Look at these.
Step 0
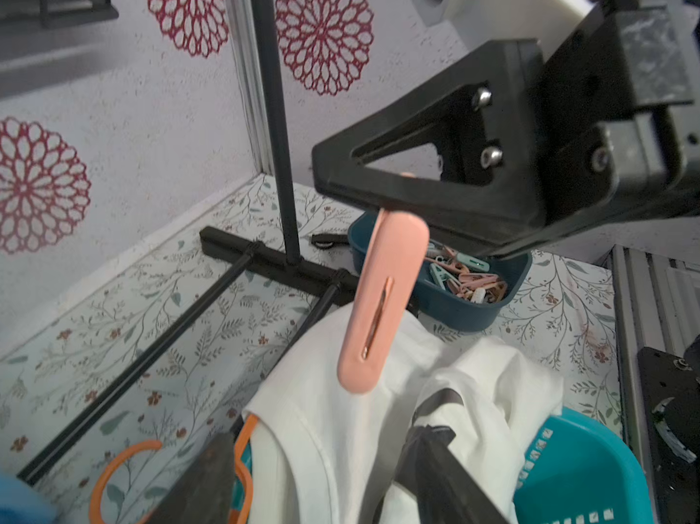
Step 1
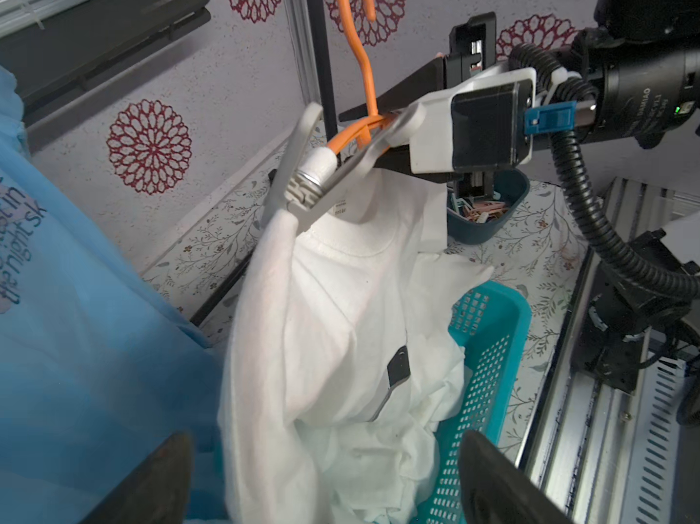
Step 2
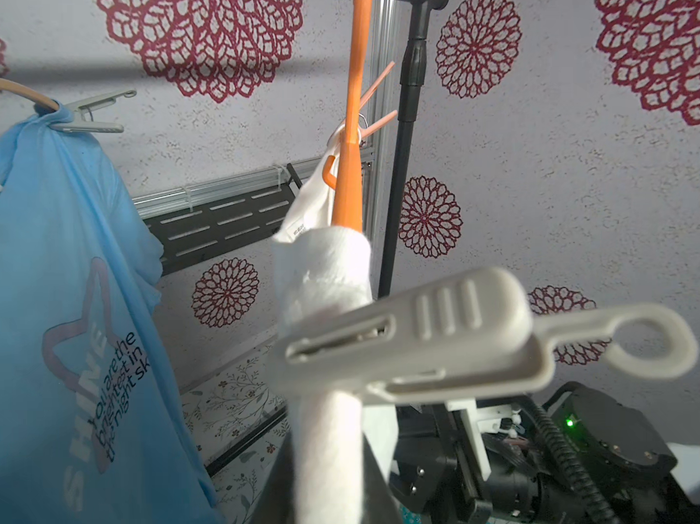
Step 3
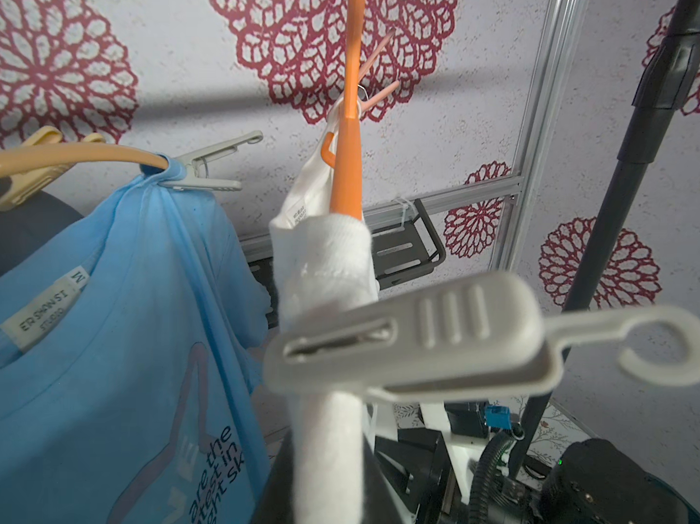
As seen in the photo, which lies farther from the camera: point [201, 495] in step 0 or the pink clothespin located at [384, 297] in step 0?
The pink clothespin located at [384, 297] in step 0
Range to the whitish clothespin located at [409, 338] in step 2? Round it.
7 centimetres
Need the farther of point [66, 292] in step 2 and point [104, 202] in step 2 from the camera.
Point [104, 202] in step 2
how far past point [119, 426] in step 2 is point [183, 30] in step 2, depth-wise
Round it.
17 centimetres
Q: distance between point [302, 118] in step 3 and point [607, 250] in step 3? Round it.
38 centimetres
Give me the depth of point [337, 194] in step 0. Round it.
12 centimetres
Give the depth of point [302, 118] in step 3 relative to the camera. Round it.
44 centimetres
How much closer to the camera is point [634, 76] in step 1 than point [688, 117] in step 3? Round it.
32 centimetres
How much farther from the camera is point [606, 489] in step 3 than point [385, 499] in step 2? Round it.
15 centimetres
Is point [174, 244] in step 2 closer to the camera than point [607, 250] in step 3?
No
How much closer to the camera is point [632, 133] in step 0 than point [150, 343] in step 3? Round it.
10 centimetres
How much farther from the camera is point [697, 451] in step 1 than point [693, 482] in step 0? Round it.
9 centimetres
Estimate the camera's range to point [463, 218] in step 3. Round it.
72 centimetres
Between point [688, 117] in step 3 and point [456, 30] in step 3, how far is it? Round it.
35 centimetres
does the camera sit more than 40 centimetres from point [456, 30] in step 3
Yes
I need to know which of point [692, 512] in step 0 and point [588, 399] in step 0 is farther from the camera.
Point [588, 399] in step 0
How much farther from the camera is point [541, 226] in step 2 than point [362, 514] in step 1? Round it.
33 centimetres
